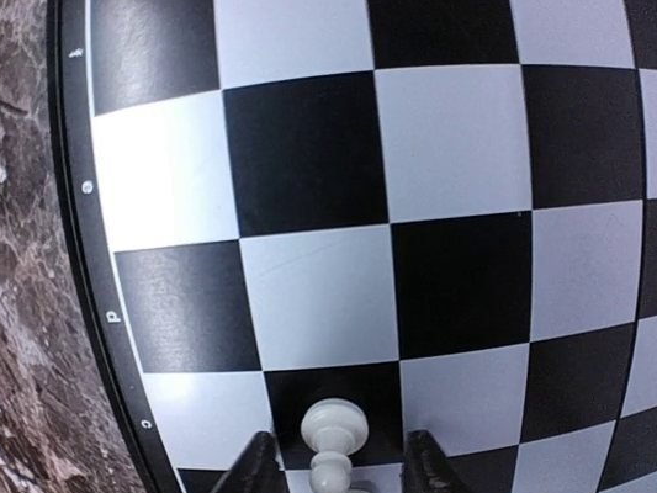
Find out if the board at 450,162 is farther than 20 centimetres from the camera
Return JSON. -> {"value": false}
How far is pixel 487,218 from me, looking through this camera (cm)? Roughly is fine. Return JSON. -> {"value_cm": 8}
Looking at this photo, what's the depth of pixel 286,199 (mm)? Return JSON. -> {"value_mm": 86}
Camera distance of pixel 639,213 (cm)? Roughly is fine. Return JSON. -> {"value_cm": 8}
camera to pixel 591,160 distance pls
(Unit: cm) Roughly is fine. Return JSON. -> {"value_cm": 8}
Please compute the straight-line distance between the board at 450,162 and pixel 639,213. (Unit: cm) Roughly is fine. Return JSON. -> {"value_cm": 5}
